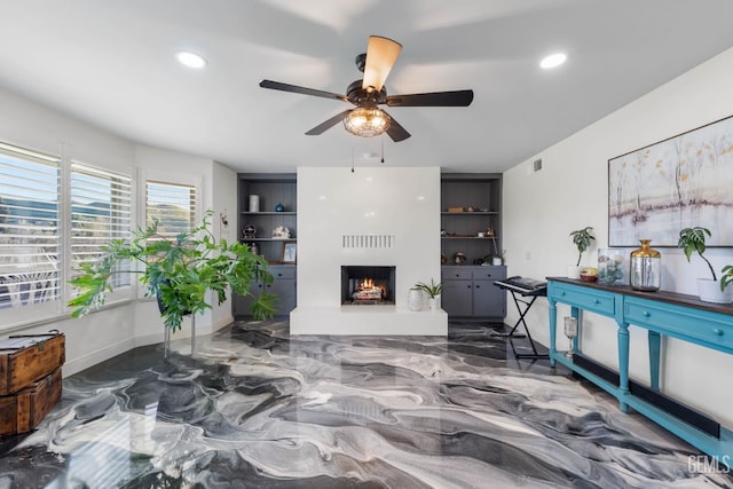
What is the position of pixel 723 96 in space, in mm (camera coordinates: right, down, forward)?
(2202, -912, 1817)

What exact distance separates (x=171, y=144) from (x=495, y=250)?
4955 mm

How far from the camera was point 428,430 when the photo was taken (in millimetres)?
2016

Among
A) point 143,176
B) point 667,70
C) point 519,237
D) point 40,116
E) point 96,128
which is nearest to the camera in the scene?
point 667,70

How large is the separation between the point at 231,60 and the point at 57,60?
3.72ft

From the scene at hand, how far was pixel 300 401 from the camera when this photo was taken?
2.37 metres

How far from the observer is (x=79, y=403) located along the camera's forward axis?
2328mm

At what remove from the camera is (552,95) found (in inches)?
91.0

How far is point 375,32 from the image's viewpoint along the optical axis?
1.60 meters

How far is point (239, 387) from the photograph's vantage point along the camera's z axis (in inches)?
102

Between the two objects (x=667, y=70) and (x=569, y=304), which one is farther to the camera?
(x=569, y=304)

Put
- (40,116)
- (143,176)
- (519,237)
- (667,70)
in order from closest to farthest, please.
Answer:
1. (667,70)
2. (40,116)
3. (143,176)
4. (519,237)

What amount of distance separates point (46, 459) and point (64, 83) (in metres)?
2.52

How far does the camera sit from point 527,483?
61.5 inches

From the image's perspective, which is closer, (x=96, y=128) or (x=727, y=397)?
(x=727, y=397)

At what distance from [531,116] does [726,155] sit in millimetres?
1293

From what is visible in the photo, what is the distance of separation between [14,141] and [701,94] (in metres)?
5.08

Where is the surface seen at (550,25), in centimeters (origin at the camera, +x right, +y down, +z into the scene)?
(98, -117, 157)

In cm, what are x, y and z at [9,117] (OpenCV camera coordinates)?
(-286, -102, 236)

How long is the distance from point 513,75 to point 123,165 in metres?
4.13

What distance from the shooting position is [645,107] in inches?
91.4

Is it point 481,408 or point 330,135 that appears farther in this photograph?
point 330,135

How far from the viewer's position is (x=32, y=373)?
2062mm
